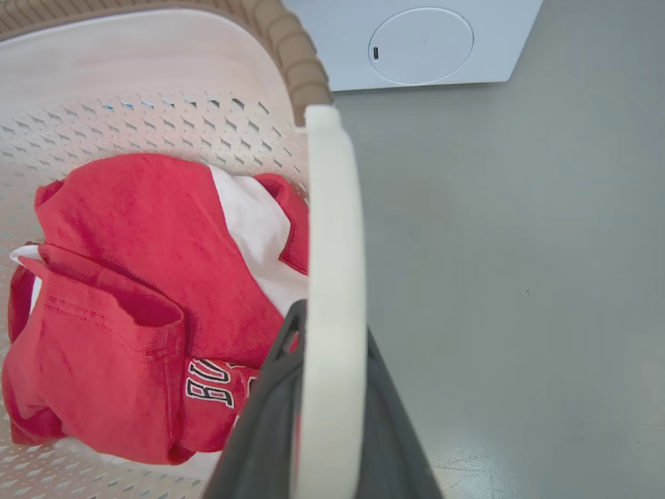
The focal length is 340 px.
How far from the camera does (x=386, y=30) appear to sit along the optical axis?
17.7 cm

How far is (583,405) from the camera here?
19.6 centimetres

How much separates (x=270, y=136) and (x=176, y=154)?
2.44 inches

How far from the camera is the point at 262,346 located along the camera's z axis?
176mm

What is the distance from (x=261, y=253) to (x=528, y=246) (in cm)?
16.1

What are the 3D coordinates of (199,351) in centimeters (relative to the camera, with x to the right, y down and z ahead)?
(-6.9, 5.4, 17.5)

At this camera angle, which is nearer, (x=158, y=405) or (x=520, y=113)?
(x=158, y=405)

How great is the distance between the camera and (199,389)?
167mm

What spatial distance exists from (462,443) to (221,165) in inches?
8.61

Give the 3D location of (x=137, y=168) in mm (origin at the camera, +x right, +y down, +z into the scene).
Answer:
(-107, -45, 183)

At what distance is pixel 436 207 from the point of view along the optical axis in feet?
0.742

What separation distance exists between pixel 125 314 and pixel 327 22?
17.7 cm

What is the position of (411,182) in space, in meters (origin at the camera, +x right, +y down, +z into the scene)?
(0.053, -0.045, 0.232)

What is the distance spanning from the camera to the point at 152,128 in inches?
6.45

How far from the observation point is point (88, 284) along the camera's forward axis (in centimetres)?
16.7

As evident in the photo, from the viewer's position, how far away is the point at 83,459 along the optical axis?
209 mm

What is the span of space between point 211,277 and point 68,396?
0.096m

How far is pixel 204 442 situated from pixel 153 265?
0.095m

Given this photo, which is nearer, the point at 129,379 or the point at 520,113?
the point at 129,379

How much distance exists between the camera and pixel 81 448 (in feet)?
0.690
